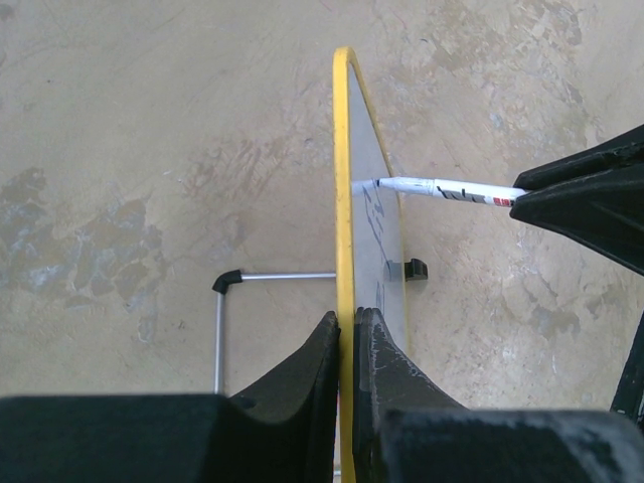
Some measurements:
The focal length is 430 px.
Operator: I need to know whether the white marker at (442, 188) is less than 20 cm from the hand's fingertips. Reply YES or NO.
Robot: YES
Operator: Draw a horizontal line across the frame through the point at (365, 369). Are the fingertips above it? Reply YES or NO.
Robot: YES
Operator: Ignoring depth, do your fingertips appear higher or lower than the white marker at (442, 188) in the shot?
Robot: lower
